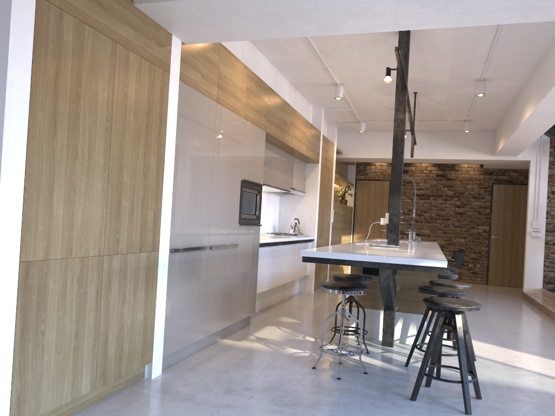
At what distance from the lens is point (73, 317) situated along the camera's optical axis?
94.2 inches

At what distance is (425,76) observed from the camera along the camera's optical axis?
5.64 meters

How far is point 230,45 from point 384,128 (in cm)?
497

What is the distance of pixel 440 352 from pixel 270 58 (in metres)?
3.52

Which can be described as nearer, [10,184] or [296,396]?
[10,184]

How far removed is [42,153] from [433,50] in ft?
13.0

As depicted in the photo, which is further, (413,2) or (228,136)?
(228,136)

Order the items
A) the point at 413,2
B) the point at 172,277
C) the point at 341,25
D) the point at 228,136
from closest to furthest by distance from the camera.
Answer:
the point at 413,2, the point at 341,25, the point at 172,277, the point at 228,136

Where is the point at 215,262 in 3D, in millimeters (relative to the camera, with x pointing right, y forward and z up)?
(-508, 3969, -389)

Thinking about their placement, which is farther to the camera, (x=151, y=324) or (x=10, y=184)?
(x=151, y=324)

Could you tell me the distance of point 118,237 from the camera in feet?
8.90

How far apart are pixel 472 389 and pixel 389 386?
58cm

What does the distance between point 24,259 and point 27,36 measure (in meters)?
0.96

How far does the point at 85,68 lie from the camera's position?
2385 millimetres

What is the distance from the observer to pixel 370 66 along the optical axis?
5.39 m

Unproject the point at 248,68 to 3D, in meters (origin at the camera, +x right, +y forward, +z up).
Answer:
(-0.27, 4.43, 1.35)

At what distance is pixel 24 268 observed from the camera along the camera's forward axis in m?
2.09

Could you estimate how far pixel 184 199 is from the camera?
3.40 meters

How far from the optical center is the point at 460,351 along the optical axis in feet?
9.57

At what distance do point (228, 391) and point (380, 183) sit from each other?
8.32 meters

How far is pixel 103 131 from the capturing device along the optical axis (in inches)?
100

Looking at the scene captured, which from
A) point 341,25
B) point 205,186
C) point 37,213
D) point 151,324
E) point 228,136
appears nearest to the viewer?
point 37,213

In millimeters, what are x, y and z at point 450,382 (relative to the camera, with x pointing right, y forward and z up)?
(1039, 2893, -1004)
